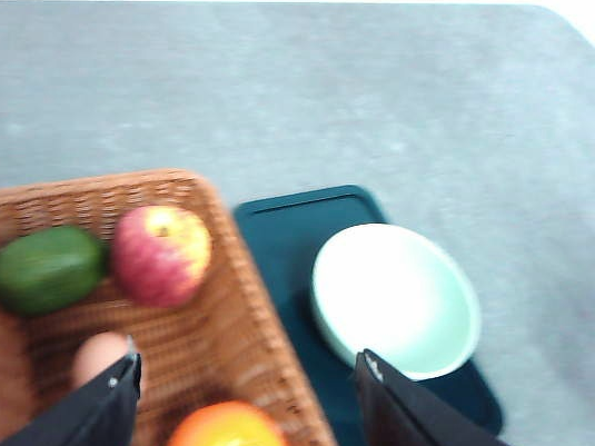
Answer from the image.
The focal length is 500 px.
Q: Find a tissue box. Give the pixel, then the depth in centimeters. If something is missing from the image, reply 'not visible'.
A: not visible
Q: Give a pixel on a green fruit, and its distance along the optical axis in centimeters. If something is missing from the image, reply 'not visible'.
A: column 46, row 268, 34 cm
